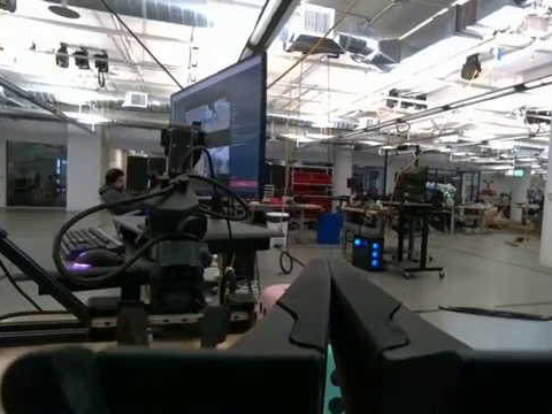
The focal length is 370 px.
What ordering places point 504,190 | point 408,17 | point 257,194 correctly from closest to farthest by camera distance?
point 257,194
point 408,17
point 504,190

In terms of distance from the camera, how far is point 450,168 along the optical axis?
6.315 m

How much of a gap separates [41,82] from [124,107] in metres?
1.149

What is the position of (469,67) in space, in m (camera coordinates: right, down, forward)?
(2.497, -1.798, 4.700)

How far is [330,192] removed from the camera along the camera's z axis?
6.249 m

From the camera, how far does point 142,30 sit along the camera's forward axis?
15.287 ft

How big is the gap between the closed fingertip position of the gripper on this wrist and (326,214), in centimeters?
621.8

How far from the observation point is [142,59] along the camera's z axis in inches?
212.69

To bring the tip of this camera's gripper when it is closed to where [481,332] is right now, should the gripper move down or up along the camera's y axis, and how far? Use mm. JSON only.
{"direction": "down", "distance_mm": 99}

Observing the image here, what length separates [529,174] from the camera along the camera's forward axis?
20.627ft

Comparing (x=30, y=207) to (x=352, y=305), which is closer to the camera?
(x=352, y=305)

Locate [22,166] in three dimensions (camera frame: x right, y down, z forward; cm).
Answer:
(-371.1, -59.7, 561.6)

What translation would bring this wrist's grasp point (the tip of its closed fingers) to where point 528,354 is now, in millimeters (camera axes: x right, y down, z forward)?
(8, -5, -75)

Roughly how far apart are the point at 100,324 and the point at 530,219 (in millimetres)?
7346

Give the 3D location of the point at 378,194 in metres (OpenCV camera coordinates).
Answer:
(1.688, -0.196, 6.065)

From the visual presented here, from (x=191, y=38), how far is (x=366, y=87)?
2698mm

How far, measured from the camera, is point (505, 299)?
12.836 feet

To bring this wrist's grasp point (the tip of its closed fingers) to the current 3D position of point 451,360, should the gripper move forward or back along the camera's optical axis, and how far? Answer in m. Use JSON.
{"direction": "back", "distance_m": 0.071}

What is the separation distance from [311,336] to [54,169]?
654.0 centimetres

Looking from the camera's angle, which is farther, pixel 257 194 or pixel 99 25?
pixel 99 25

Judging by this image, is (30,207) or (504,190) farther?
(504,190)

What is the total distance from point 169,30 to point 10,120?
112.21 inches

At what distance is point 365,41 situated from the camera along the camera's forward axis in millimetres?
4447

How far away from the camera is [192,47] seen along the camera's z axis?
489.3cm

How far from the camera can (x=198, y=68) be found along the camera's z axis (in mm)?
5369

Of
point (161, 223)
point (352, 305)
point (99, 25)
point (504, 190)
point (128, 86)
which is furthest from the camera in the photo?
point (504, 190)

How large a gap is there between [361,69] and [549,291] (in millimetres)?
3853
